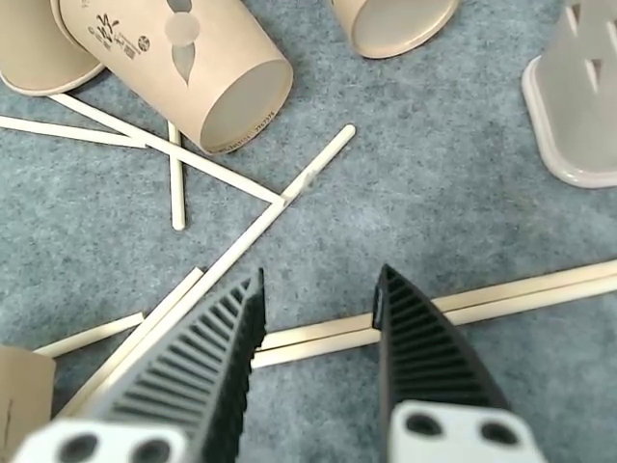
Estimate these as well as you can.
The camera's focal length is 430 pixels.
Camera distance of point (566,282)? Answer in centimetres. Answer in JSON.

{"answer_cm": 16.5}

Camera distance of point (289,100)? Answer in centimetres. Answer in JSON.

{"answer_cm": 21.7}

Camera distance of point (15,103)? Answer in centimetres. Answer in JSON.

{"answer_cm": 23.8}

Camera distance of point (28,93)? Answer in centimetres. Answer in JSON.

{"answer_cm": 22.8}

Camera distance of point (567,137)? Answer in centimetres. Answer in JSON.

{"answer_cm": 17.5}

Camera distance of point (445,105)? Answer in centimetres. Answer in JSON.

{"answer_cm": 20.6}

